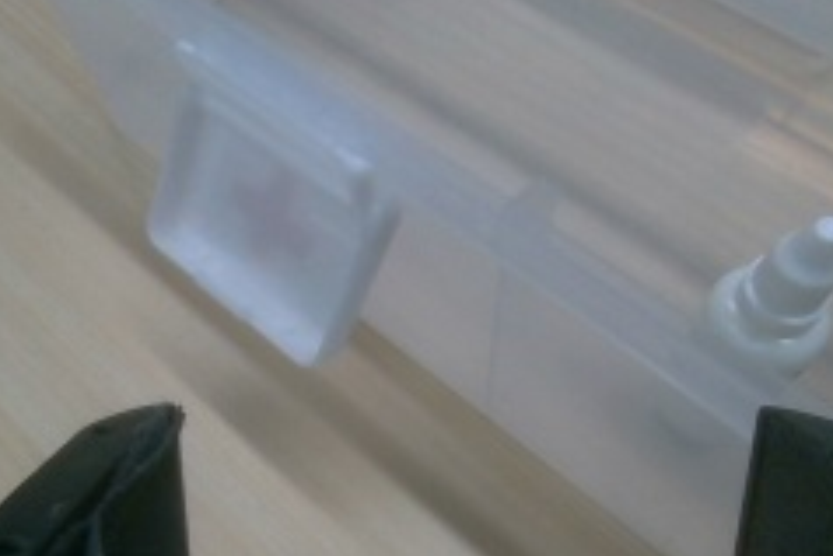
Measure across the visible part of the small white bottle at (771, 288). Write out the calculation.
Actual span: about 2.6 cm
Opposite edges: (723, 279), (826, 300)
Apparent span = sqrt((826 - 723)^2 + (300 - 279)^2) = 105 px
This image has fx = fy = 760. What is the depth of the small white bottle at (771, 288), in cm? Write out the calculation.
Distance from the camera = focal length * actual span / apparent span = 760 * 2.6 / 105 = 18.8 cm
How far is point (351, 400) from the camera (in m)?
0.24
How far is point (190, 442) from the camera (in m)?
0.24
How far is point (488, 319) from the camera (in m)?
0.20
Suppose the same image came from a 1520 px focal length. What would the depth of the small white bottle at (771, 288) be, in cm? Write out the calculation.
Distance from the camera = focal length * actual span / apparent span = 1520 * 2.6 / 105 = 37.6 cm
